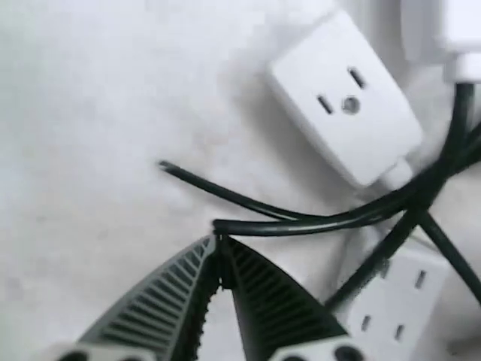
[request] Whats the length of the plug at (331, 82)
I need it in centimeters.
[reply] 6.0
